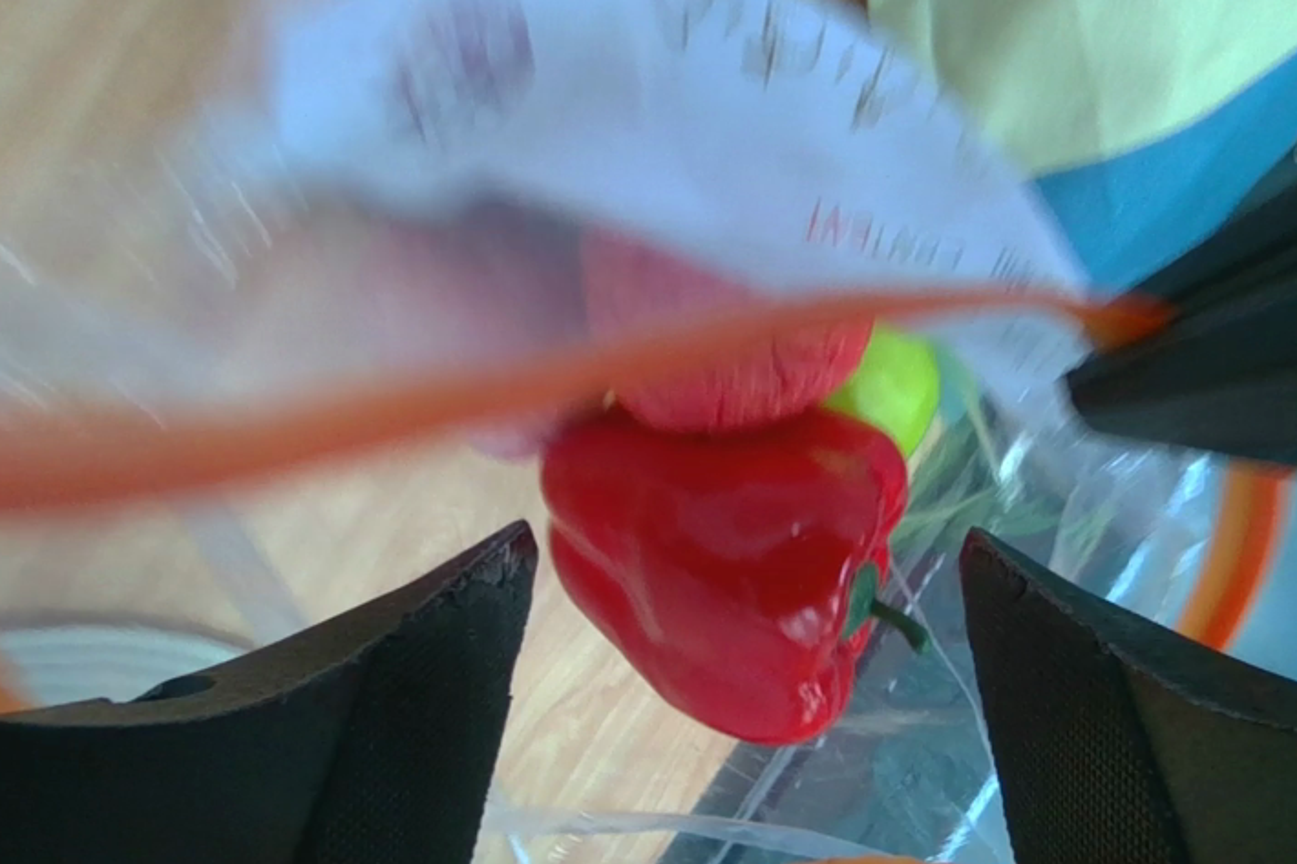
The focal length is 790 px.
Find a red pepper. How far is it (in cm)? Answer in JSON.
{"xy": [720, 530], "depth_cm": 16.0}
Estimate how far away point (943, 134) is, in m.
0.111
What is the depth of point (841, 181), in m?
0.111
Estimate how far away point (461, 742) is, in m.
0.113
